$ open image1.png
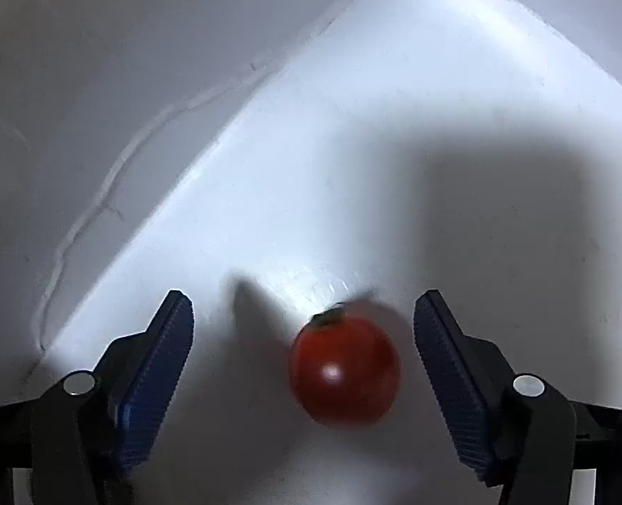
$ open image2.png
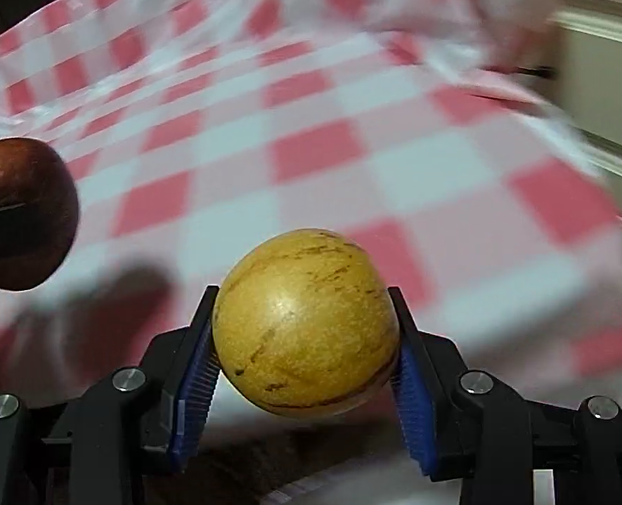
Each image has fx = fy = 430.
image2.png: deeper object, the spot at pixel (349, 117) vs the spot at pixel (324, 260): The spot at pixel (349, 117)
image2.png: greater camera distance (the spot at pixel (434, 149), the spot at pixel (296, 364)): The spot at pixel (434, 149)
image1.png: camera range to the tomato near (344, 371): 10.8 cm
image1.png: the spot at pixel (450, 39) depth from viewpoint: 12.7 cm
